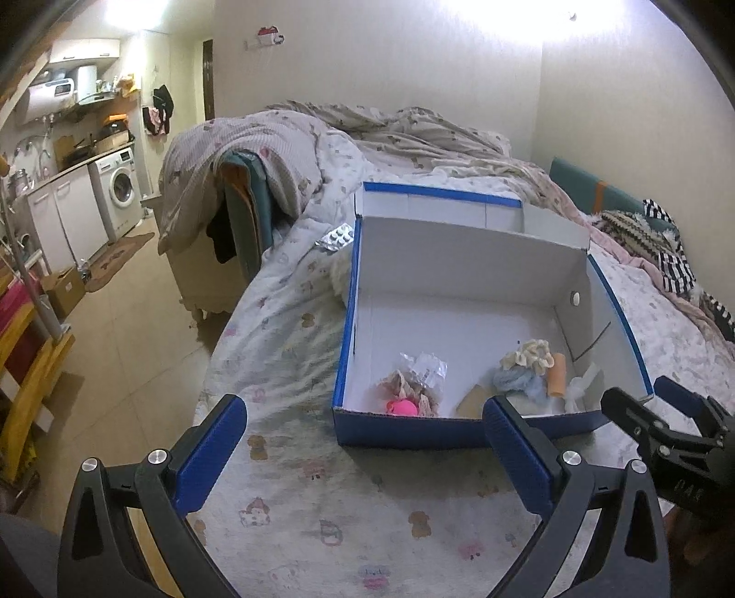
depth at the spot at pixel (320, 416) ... 11.4 inches
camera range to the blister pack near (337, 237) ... 24.2 inches
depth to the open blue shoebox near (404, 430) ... 7.9 inches
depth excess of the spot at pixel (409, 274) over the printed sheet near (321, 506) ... 6.4 inches
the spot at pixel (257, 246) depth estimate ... 22.8 inches
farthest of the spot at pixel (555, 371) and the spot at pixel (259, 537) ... The spot at pixel (555, 371)
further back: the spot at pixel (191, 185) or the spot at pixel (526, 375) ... The spot at pixel (191, 185)
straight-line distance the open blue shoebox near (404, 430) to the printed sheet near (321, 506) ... 4.5 inches
